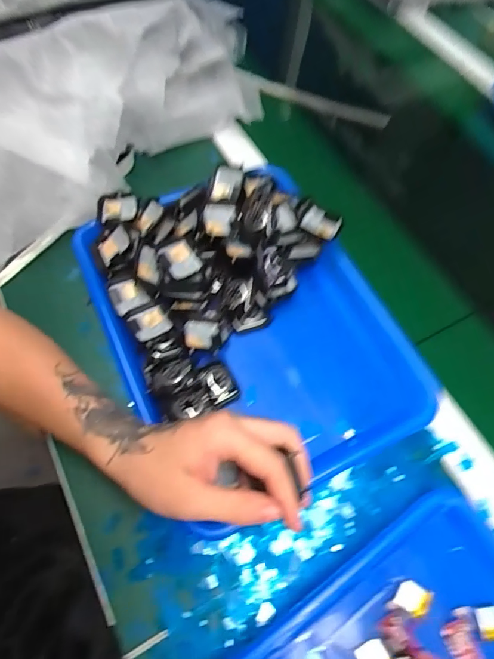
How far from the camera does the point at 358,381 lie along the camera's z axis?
37.5 cm

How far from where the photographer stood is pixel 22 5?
35.7 centimetres

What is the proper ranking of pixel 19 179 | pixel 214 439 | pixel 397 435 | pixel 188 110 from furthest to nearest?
pixel 188 110, pixel 19 179, pixel 397 435, pixel 214 439

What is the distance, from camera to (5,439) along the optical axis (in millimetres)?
958

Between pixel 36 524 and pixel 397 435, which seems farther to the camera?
pixel 36 524

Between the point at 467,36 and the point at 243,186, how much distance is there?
666mm

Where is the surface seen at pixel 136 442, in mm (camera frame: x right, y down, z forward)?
(-75, 77, 266)

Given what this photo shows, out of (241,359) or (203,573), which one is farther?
(241,359)

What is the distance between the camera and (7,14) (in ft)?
1.18

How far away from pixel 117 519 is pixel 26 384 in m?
0.13

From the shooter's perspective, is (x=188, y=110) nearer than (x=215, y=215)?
No

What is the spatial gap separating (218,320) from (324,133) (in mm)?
353

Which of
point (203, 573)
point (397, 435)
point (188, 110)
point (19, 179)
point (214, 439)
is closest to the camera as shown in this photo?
point (214, 439)

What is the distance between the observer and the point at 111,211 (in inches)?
16.23

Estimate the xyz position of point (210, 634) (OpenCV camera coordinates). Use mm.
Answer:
(-27, 225, 290)

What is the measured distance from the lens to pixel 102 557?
0.31m

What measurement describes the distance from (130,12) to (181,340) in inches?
12.42

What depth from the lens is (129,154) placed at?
46.1 cm

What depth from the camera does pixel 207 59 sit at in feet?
1.54

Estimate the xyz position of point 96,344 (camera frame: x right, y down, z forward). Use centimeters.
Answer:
(-14.9, 1.5, 39.0)

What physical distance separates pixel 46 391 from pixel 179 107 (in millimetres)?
358

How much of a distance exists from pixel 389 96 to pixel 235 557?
3.050ft

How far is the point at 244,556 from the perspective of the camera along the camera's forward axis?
12.26 inches
